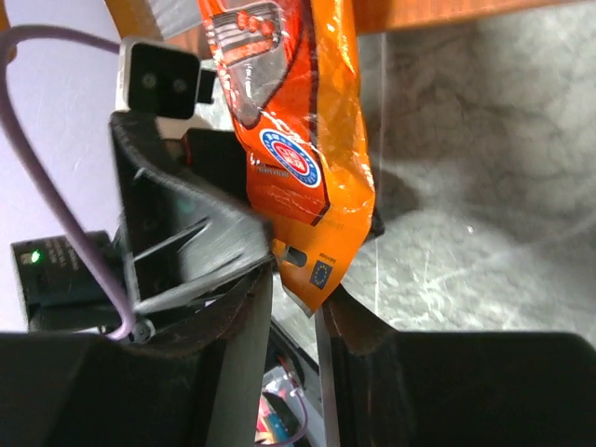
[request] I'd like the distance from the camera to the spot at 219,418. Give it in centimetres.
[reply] 7.0 cm
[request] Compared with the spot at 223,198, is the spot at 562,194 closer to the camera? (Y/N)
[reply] Y
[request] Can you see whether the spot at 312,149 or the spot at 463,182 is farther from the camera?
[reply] the spot at 463,182
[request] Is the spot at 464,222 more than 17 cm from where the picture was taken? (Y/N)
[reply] N
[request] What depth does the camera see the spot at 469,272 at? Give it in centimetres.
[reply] 14.5 cm
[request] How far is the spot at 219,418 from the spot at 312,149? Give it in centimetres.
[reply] 7.1 cm
